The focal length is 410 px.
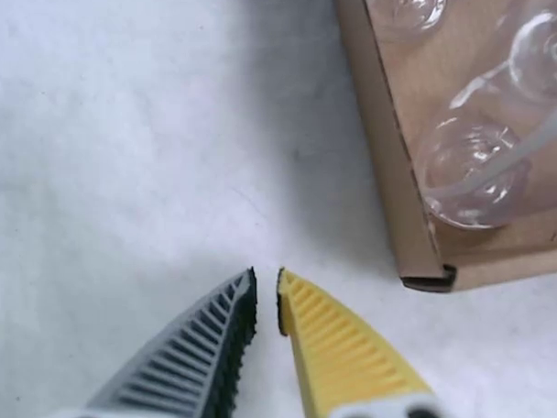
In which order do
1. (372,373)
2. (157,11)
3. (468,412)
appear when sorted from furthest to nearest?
(157,11), (468,412), (372,373)

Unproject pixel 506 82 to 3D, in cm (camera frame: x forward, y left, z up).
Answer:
(16.0, -8.8, 4.9)

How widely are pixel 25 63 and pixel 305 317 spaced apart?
158 millimetres

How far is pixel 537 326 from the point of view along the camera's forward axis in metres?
0.15

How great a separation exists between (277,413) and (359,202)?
8.2 centimetres

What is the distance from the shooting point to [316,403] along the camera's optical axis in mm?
86

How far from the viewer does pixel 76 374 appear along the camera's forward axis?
153 mm

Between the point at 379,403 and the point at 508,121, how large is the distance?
0.12 meters

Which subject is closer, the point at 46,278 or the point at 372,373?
the point at 372,373

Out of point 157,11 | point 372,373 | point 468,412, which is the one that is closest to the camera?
point 372,373

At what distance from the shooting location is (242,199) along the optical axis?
0.16m

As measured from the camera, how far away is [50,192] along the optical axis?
0.540 ft

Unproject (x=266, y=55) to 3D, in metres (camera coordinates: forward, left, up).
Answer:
(0.171, 0.005, 0.063)

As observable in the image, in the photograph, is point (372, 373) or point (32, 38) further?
point (32, 38)

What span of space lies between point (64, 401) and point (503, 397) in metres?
0.16

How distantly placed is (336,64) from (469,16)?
56 mm

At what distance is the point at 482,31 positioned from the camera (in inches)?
6.46

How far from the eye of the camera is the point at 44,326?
15.7 centimetres

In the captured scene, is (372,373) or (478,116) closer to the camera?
(372,373)

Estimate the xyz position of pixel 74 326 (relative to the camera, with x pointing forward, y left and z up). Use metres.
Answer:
(0.156, 0.076, -0.044)

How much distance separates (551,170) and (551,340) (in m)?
0.06

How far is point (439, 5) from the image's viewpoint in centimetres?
16.4

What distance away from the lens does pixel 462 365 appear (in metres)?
0.15
